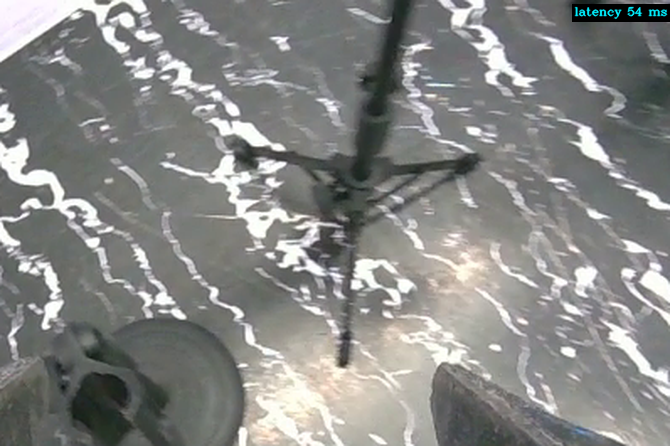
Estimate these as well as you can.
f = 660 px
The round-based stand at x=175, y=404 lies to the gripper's left.
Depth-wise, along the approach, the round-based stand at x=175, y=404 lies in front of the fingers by 14 centimetres.
